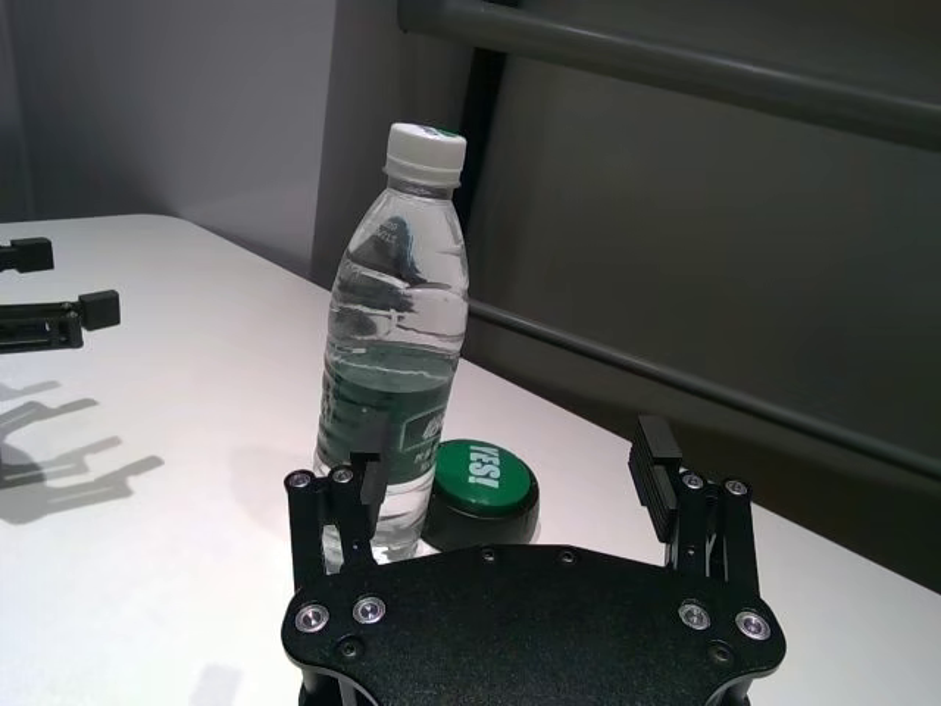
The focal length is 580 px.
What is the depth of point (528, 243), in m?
0.791
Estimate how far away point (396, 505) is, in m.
0.260
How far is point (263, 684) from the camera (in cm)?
24.1
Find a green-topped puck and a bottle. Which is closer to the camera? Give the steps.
Green-topped puck: at (485, 493), depth ≈ 31.2 cm
Bottle: at (397, 324), depth ≈ 22.1 cm
Comparison: 22.1 < 31.2
Closer to the camera: bottle
